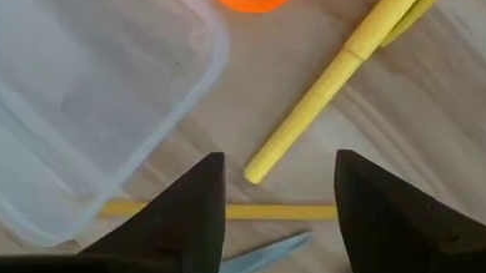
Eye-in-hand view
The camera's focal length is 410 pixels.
Would going 200 mm forward leave the gripper's fingertips short of the thin yellow pencil seen at (270, 212)? Write 1 for yes and 0 for no. -> 0
In camera terms, the target is the yellow pen seen at (356, 59): what left/right, up/down and forward/back move should the thin yellow pencil seen at (270, 212) make to get there? Give it in mm. Positive means right and down and forward. -> (35, -73, -25)
